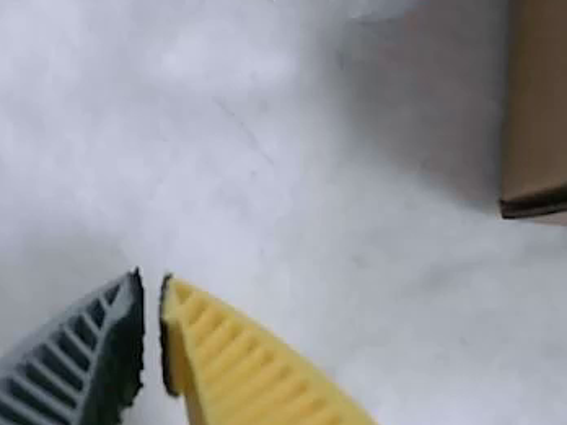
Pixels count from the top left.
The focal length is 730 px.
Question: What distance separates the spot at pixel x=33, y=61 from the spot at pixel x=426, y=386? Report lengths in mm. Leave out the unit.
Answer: 116

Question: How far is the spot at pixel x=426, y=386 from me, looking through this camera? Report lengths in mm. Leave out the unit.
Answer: 163

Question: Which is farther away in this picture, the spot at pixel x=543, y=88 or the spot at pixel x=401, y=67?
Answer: spot at pixel x=401, y=67

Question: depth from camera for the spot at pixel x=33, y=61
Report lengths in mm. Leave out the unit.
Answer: 169

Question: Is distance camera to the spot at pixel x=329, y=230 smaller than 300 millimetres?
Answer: yes

